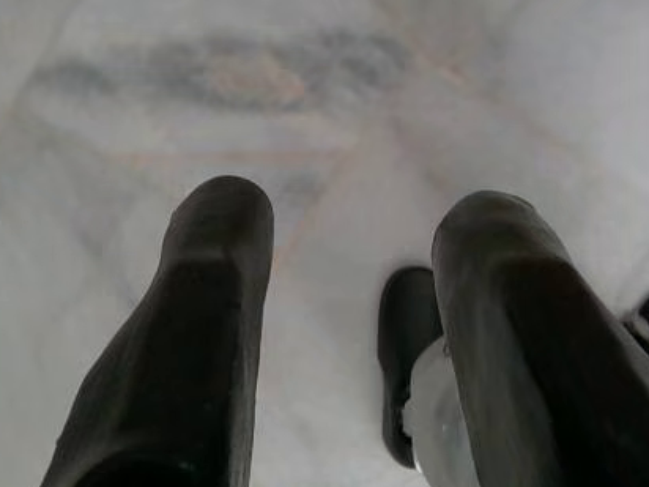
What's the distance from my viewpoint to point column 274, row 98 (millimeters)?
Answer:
644 mm from the camera.
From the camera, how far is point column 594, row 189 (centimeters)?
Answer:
Close to 64.4 cm.
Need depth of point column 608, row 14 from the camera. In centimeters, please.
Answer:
Roughly 62.6 cm from the viewpoint.
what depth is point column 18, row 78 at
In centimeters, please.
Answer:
I'd estimate 65.2 cm.
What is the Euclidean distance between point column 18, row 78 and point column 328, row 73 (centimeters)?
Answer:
Close to 32.4 cm.
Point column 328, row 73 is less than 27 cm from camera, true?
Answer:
no
